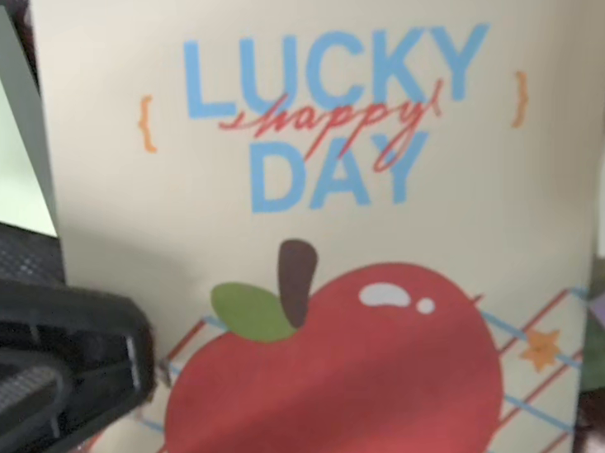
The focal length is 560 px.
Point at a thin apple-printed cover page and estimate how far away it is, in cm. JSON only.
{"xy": [323, 51], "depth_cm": 8.8}
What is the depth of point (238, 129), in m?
0.090
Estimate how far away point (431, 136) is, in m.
0.095
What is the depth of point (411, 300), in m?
0.102
